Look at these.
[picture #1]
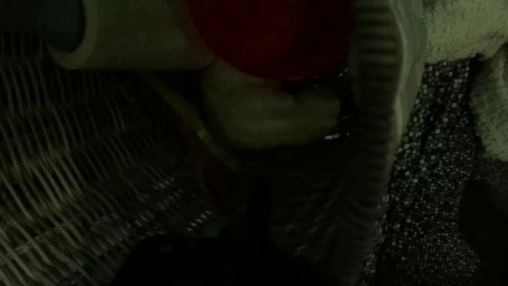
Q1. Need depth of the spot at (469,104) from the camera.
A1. around 681 mm

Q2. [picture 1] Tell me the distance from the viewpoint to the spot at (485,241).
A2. around 138 mm

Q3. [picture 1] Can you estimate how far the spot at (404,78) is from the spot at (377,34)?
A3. around 12 mm

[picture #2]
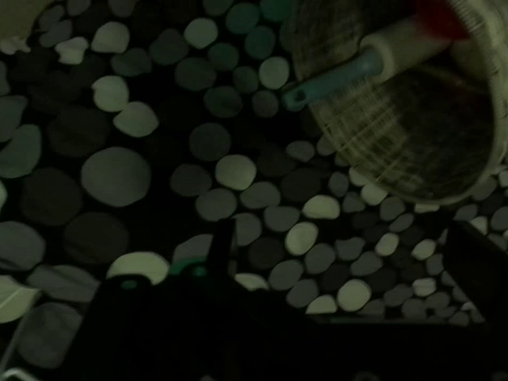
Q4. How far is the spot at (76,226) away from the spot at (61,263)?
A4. around 54 mm

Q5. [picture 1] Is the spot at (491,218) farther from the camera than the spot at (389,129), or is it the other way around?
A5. the spot at (491,218)

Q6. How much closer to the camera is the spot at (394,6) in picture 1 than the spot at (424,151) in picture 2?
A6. 397 mm

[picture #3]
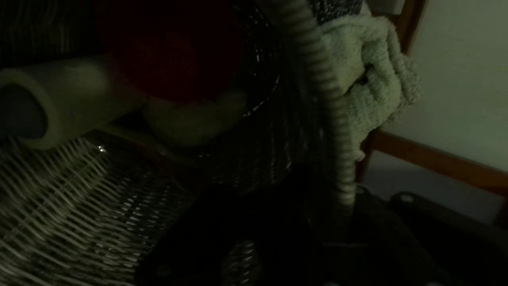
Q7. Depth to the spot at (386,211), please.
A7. around 104 mm

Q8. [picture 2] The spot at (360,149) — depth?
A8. around 517 mm

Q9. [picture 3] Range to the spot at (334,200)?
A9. around 108 mm

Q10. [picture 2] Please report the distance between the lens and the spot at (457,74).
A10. around 491 mm

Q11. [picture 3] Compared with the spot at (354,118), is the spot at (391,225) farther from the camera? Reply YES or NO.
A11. NO

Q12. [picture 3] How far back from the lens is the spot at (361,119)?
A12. around 694 mm

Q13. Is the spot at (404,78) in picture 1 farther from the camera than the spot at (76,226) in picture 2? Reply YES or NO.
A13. NO

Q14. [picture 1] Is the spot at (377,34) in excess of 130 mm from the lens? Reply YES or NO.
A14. NO

